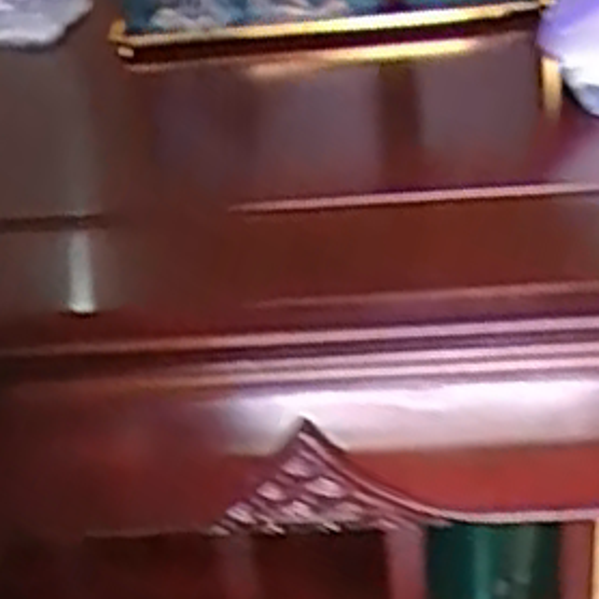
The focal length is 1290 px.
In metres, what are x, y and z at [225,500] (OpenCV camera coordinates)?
(-0.038, 0.104, 0.655)

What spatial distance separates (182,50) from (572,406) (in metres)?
0.363

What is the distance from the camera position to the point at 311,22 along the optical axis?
2.780ft

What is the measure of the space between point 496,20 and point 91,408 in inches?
14.77

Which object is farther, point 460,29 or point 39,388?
point 460,29

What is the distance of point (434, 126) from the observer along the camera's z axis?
868 mm

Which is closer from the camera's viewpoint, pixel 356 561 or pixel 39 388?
pixel 39 388

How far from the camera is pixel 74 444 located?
66.3cm

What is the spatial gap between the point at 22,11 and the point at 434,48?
28.0 centimetres

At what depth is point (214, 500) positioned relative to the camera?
2.155ft

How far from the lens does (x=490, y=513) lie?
650 millimetres

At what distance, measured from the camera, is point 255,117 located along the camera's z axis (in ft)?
2.872

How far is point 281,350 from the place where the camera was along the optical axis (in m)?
0.618

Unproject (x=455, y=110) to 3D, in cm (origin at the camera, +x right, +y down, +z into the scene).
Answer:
(10.4, -12.4, 86.2)

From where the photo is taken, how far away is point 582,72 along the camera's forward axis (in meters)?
0.709

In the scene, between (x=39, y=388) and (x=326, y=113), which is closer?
(x=39, y=388)

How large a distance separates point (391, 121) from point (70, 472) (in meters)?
0.339

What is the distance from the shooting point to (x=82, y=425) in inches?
25.81

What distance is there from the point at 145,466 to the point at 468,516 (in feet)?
0.550

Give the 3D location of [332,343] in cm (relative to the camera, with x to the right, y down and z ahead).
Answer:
(1.6, 2.1, 61.5)

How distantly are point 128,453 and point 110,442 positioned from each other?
0.010 meters
